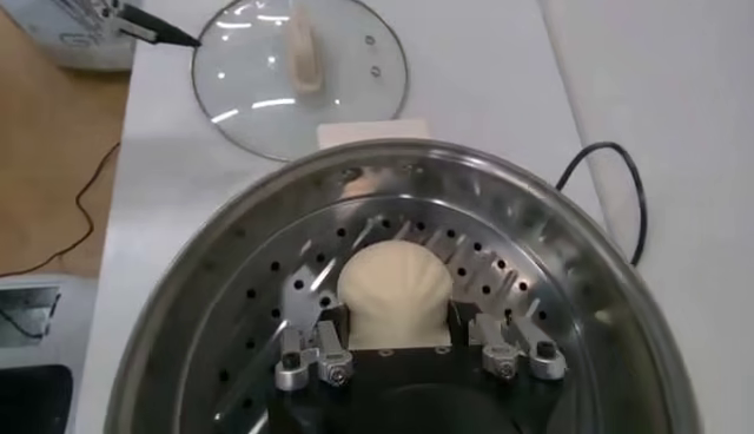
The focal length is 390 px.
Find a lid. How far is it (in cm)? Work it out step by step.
Position in the image: (255, 63)
Edge pixels: (193, 80), (407, 80)
Size in pixels = 407 − 193 = 214 px
Real size ≈ 27.7 cm
Depth = focal length × real size ÷ size in pixels = 390 × 27.7 ÷ 214 = 50.5 cm
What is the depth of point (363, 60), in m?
0.512
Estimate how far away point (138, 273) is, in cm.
40.7
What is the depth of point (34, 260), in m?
1.065
